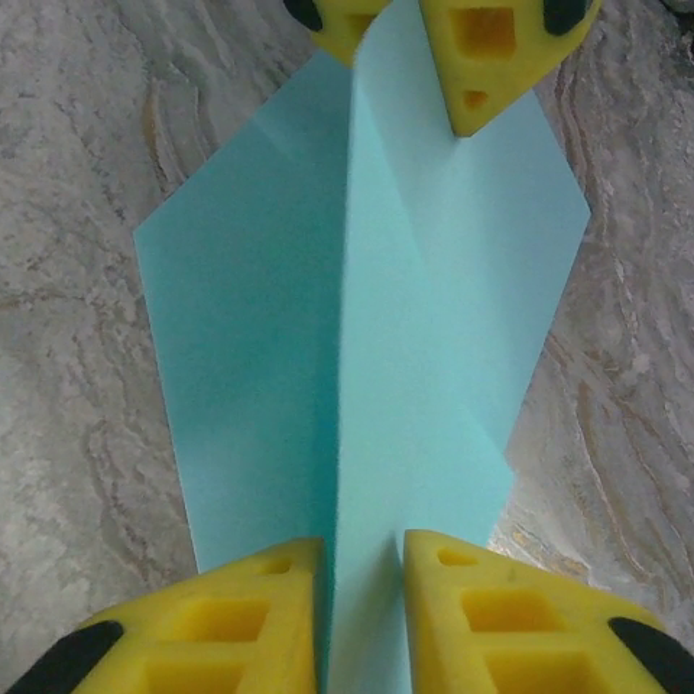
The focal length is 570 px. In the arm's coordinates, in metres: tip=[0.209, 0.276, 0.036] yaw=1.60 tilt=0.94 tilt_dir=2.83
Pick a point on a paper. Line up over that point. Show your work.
Paper: at (324, 386)
Where the gripper would land: (366, 561)
Offset right in the image ≈ -0.001 m
Offset up in the image ≈ 0.037 m
Image right, in the arm's axes = (cos(yaw), sin(yaw)) = (cos(1.60), sin(1.60)) = (-0.029, 1.000)
Image up, in the arm's axes = (-sin(yaw), cos(yaw)) = (-1.000, -0.029)
Move = offset right * image right + offset up * image up = -0.001 * (-0.029, 1.000) + 0.037 * (-1.000, -0.029) = (-0.037, -0.002) m
Target = tip + move = (0.209, 0.276) + (-0.037, -0.002) = (0.172, 0.274) m
Distance to move = sqrt((-0.037)^2 + (-0.002)^2) = 0.037 m
Lined up already (within 0.02 m)? 0.037 >= 0.02, so no
